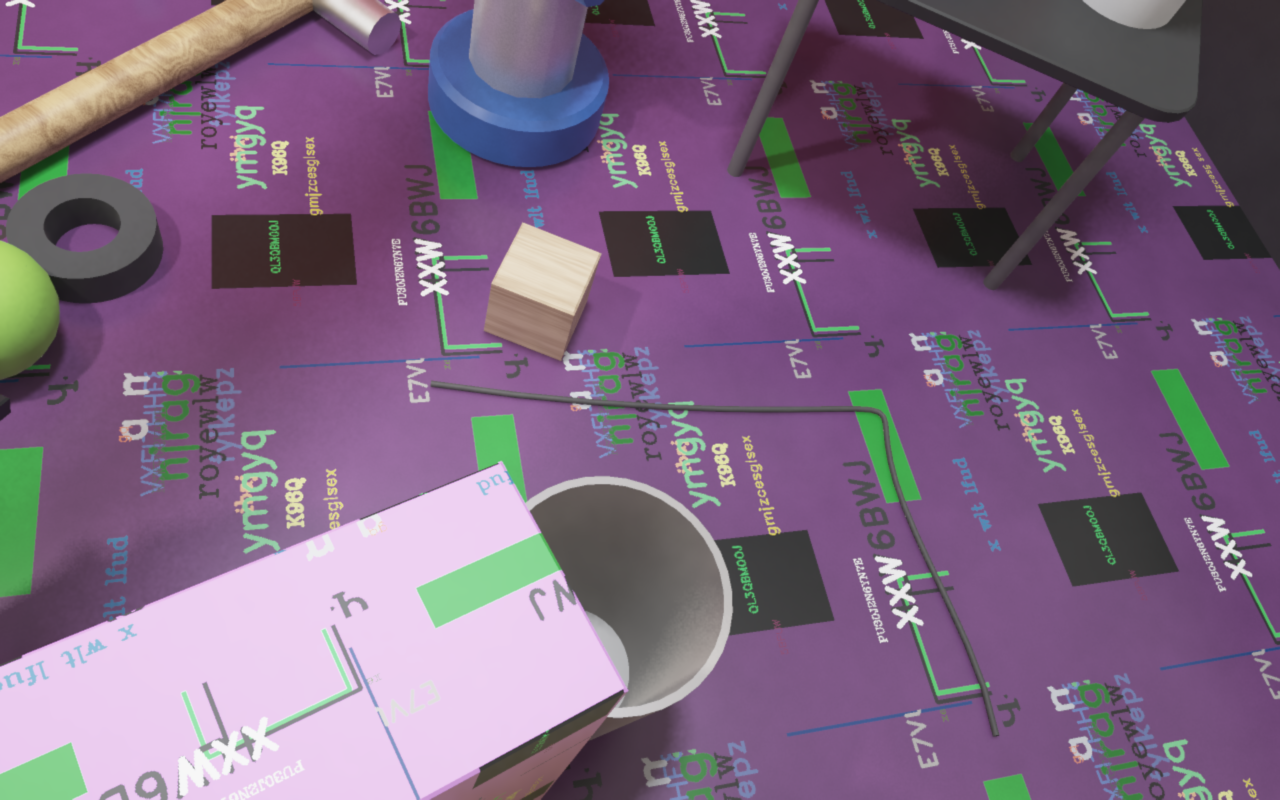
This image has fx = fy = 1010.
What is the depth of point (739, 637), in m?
0.454
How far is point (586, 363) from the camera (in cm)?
51.0
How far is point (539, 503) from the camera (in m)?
0.355
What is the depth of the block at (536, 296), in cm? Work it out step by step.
Physical size ≈ 5.6 cm
Opposite edges: (519, 343), (560, 237)
Size in the image = √((560 - 519)² + (343 - 237)²) = 114 px
Distance = focal length · physical size / size in the image = 1010 · 5.6 / 114 = 49.6 cm
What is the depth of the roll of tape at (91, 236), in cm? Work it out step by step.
Physical size ≈ 6.6 cm
Opposite edges: (43, 183), (138, 287)
Size in the image = √((138 - 43)² + (287 - 183)²) = 141 px
Distance = focal length · physical size / size in the image = 1010 · 6.6 / 141 = 47.3 cm
